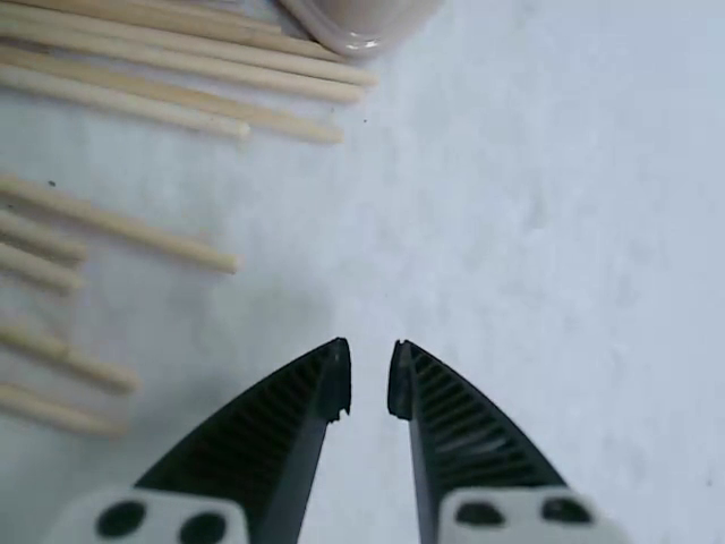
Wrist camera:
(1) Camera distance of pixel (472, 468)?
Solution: 8.7 cm
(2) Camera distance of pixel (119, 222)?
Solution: 16.7 cm
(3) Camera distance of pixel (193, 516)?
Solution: 7.3 cm
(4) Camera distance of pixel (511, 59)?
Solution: 24.1 cm
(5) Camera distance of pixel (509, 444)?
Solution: 9.3 cm
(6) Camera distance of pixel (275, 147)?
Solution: 19.2 cm
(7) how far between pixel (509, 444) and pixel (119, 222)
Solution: 13.8 cm
